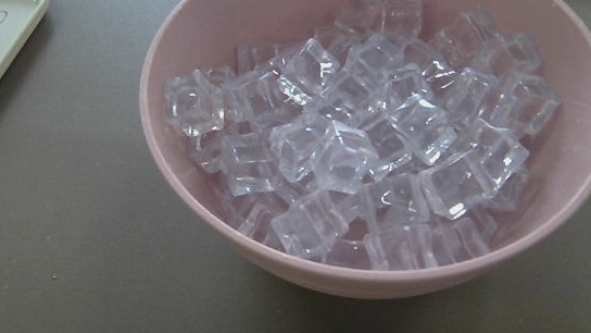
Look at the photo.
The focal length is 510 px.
Question: width of the ice at (195, 110), in centimeters? Answer in JSON.
Answer: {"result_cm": 2.8}

Question: What's the range from the camera to the ice at (195, 110), in centimeters? Answer in JSON.
Answer: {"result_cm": 24.1}

